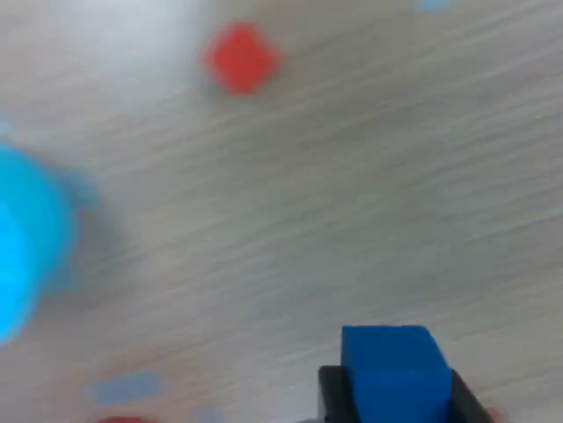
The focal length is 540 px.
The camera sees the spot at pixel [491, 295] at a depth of 310 mm.
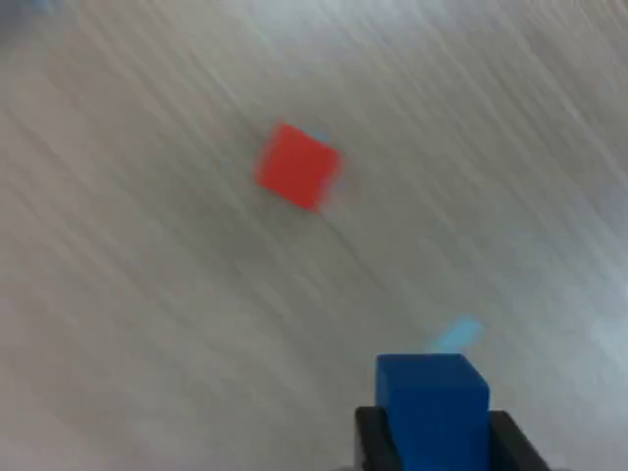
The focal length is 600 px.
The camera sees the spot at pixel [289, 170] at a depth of 222 mm.
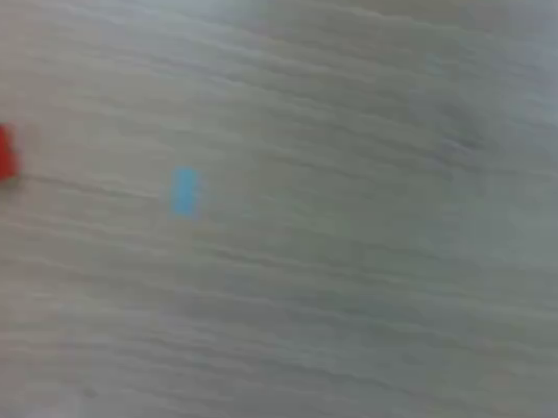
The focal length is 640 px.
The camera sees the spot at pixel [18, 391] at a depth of 341 mm.
